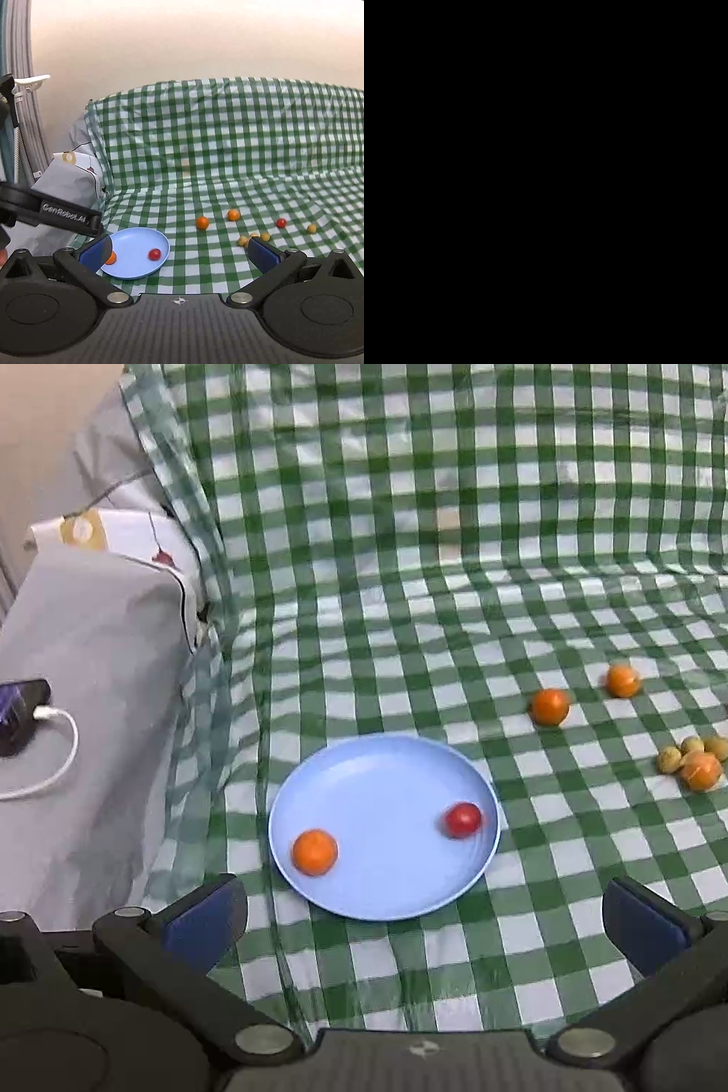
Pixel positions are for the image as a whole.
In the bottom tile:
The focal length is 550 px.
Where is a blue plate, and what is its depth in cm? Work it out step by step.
Position in the image: (326, 890)
Edges: (269, 841), (500, 813)
Size in the image = √((500 − 269)² + (841 − 813)²) = 233 px
Physical size ≈ 19.6 cm
Depth = focal length × physical size / size in the image = 550 × 19.6 / 233 = 46.3 cm
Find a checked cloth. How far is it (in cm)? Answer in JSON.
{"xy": [518, 514], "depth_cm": 73.3}
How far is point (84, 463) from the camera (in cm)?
55.7
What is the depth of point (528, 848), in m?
0.455
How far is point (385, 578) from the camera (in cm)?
75.3
